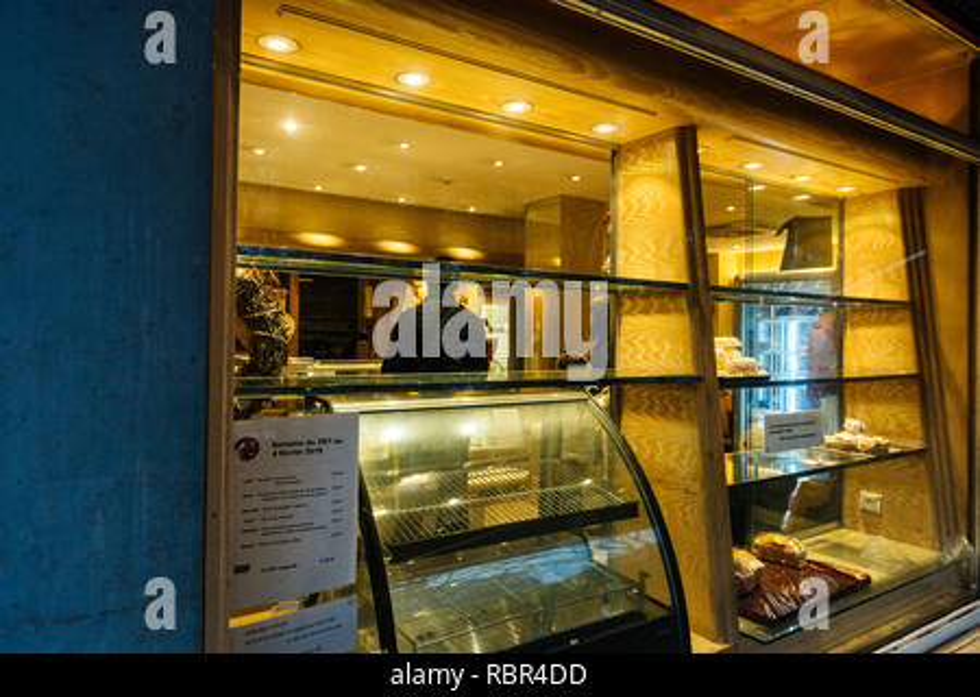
the glass display case located at (504, 526) depth value: 128 cm.
length (the glass shelf located at (436, 382)): 81 cm.
further back: the glass shelf located at (436, 382) or the pastry tray located at (789, 589): The pastry tray.
